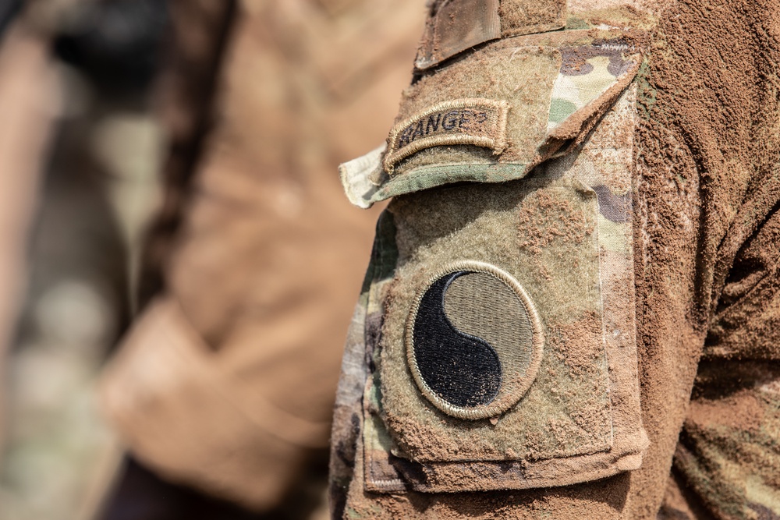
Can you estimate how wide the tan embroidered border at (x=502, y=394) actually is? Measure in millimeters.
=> roughly 63 millimeters
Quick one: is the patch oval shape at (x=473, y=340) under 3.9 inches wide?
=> yes
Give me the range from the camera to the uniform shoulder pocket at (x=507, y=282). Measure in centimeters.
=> roughly 49.3 centimeters
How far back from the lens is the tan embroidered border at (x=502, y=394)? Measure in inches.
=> roughly 19.4 inches
